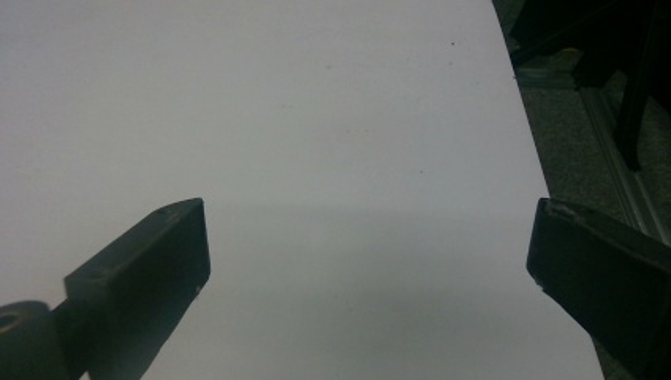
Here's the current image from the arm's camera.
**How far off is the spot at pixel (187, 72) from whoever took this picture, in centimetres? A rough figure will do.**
Somewhere near 27cm.

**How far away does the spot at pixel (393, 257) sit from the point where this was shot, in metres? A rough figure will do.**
Maybe 0.18m.

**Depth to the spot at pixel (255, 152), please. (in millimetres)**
Roughly 223mm.

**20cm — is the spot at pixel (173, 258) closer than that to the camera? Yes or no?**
Yes.

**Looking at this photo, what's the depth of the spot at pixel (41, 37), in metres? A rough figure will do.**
Maybe 0.31m.

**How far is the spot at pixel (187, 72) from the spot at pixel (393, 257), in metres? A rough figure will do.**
That's roughly 0.22m.

